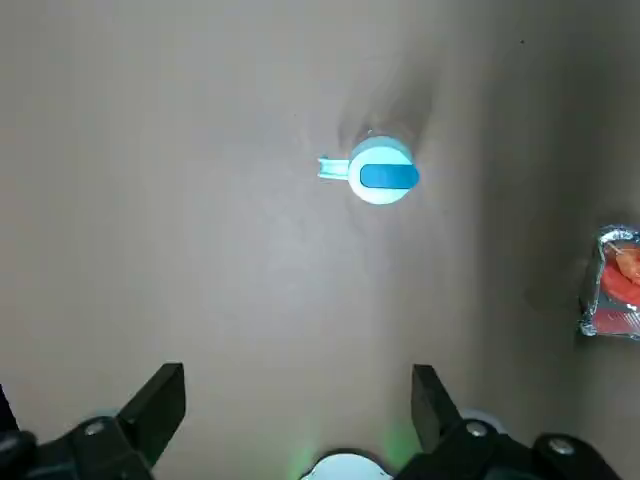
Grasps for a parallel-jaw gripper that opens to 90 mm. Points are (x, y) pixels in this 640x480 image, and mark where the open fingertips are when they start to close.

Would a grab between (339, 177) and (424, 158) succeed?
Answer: Yes

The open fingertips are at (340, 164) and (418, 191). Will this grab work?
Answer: Yes

